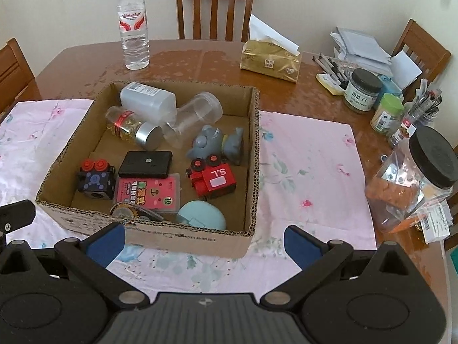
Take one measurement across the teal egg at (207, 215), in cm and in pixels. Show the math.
Actual size ≈ 5.4 cm
Endpoints: (180, 209), (225, 220)
Size in the image = sqrt((225 - 180)^2 + (220 - 209)^2) = 46 px
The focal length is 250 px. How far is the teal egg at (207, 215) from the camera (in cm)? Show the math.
Depth = focal length * actual size / size in the image = 250 * 5.4 / 46 = 29.3 cm
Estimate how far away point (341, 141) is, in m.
0.397
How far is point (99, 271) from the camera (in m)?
0.067
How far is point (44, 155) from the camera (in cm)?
37.5
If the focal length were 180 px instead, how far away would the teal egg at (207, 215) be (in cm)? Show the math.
Depth = focal length * actual size / size in the image = 180 * 5.4 / 46 = 21.1 cm
